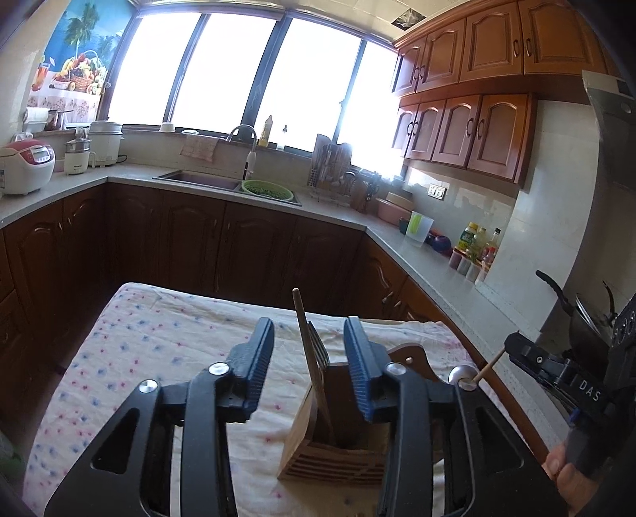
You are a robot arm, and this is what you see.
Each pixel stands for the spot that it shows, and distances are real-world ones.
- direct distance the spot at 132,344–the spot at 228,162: 57 inches
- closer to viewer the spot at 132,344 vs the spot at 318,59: The spot at 132,344
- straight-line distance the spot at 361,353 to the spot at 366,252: 44 inches
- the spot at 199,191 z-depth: 41 inches
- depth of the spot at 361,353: 3 inches
